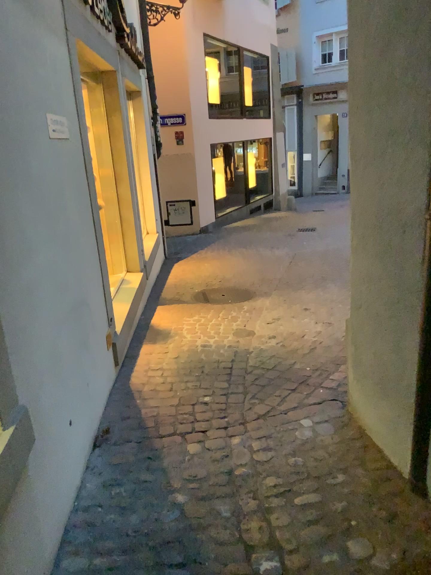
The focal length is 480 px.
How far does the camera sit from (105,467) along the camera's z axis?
224 centimetres

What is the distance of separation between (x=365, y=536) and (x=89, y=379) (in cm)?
151

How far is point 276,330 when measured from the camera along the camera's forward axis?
397 centimetres

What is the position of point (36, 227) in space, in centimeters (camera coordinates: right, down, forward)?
(-68, -21, 181)

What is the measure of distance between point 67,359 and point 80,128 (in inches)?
56.7

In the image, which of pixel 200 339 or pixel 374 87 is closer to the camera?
pixel 374 87

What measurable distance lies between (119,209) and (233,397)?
2420mm

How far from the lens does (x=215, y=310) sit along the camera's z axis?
4.68 m

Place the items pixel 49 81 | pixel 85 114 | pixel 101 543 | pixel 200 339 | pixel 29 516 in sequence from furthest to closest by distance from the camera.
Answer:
pixel 200 339
pixel 85 114
pixel 49 81
pixel 101 543
pixel 29 516

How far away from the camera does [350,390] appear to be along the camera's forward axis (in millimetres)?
2525

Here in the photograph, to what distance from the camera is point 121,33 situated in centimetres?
468

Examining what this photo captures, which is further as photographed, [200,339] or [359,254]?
[200,339]

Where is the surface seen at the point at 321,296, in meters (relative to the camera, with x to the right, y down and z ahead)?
(1.06, 0.15, 4.75)

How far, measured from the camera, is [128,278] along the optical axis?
4738 mm

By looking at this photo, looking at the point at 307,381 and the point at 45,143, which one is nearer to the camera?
the point at 45,143

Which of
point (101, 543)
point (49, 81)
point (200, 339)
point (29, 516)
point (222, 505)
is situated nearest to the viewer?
point (29, 516)

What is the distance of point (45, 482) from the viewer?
1.64m

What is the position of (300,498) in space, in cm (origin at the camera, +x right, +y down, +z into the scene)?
(36, 89, 196)

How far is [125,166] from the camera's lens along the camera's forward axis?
185 inches

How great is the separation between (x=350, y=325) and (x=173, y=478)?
1157 mm

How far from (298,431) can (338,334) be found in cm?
134

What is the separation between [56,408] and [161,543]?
2.11 feet

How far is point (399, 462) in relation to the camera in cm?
202
